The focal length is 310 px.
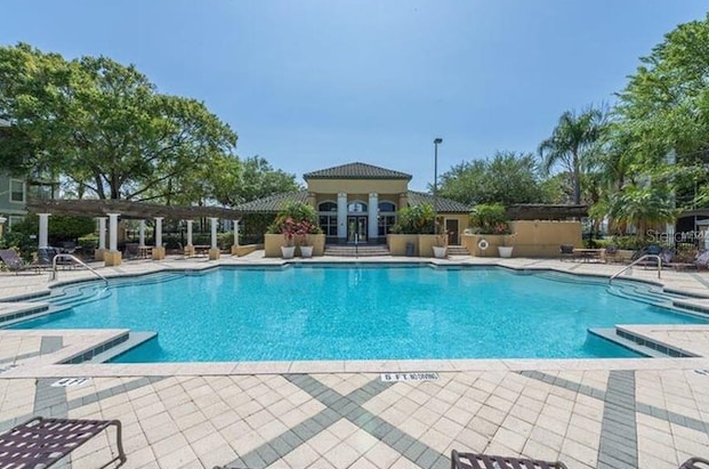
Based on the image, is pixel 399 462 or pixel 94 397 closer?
pixel 399 462

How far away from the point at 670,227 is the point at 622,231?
4586 mm

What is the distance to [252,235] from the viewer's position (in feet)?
81.1

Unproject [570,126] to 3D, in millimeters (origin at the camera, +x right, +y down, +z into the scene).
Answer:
(17638, -8851, 24801)

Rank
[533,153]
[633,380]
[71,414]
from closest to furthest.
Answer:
1. [71,414]
2. [633,380]
3. [533,153]

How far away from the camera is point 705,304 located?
7546 millimetres

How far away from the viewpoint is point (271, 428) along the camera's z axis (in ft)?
9.41

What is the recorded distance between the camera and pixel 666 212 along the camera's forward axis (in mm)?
15338

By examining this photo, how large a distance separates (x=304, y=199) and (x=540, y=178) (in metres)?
23.8

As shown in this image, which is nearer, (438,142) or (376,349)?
(376,349)

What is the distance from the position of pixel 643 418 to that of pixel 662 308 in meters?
7.64

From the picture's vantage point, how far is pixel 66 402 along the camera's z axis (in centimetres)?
331

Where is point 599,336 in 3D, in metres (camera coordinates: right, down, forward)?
(4.85, 2.00, 5.97)

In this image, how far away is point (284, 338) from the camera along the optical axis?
6.56 meters

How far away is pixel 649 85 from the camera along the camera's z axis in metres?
16.9

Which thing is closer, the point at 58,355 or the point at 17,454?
the point at 17,454

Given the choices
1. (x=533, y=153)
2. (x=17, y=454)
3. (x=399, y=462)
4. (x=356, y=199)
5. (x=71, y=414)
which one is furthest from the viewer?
(x=533, y=153)

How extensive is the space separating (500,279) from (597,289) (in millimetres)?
3355

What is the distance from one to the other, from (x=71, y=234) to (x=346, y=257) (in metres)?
18.0

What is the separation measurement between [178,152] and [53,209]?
348 inches

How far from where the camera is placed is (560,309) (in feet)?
28.8

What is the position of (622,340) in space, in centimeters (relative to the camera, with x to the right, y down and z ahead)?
(494, 195, 557)

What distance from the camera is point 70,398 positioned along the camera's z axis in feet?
11.1
